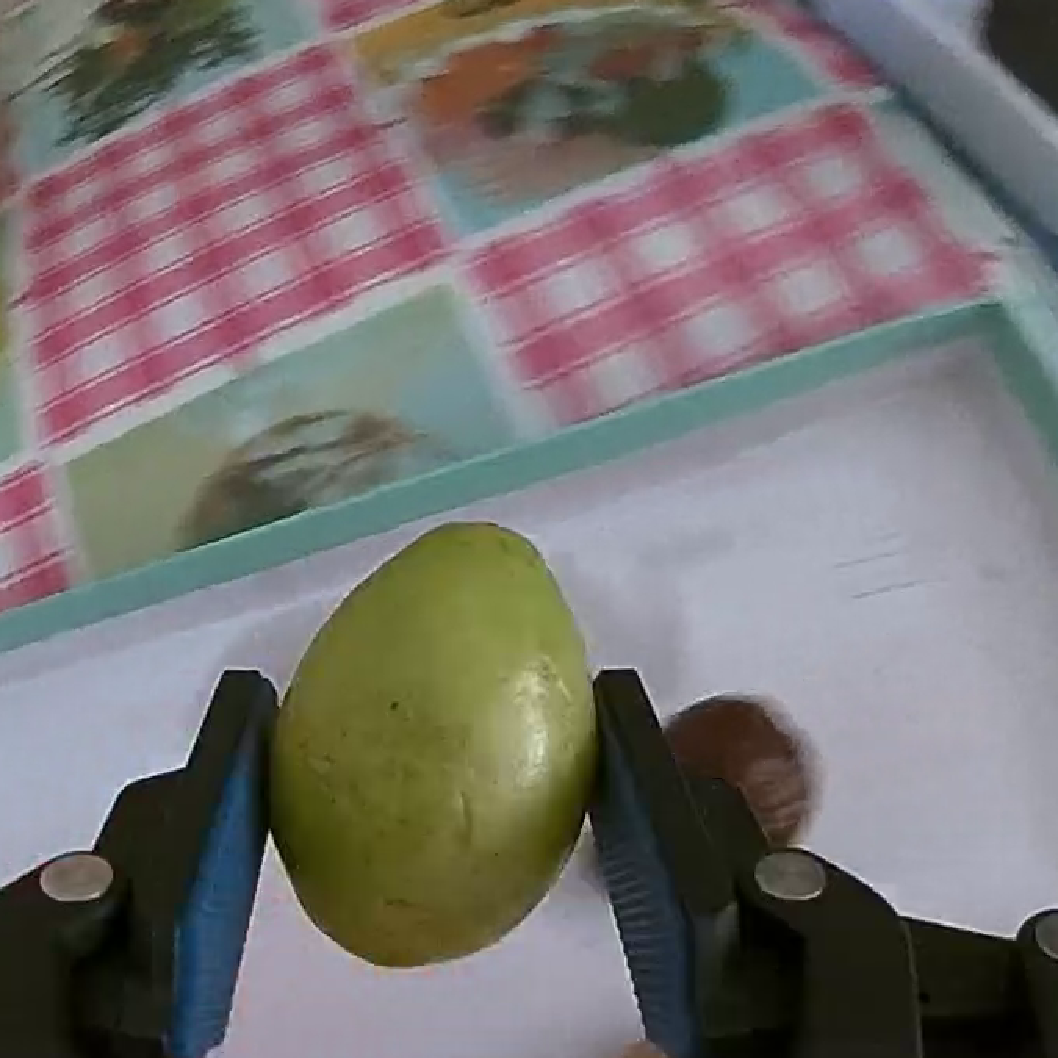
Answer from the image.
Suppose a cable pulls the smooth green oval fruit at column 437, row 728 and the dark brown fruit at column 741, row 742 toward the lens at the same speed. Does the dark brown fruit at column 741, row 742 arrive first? no
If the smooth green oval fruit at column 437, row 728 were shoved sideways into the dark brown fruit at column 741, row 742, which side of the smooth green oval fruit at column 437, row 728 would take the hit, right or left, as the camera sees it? right
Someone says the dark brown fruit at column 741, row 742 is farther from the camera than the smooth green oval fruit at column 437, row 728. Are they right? yes
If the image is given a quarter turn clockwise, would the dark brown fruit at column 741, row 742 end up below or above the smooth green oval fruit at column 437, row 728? below
